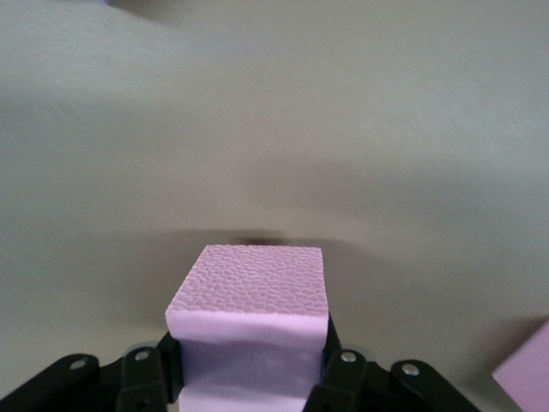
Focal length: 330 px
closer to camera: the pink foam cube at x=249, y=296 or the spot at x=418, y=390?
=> The spot at x=418, y=390.
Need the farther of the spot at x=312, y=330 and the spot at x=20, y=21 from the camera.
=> The spot at x=20, y=21, it's more distant.
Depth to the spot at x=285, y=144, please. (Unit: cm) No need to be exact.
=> 19 cm or so.
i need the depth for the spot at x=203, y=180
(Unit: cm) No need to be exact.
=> The camera is 20 cm from the spot at x=203, y=180.
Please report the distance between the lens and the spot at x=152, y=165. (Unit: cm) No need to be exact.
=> 19 cm or so.
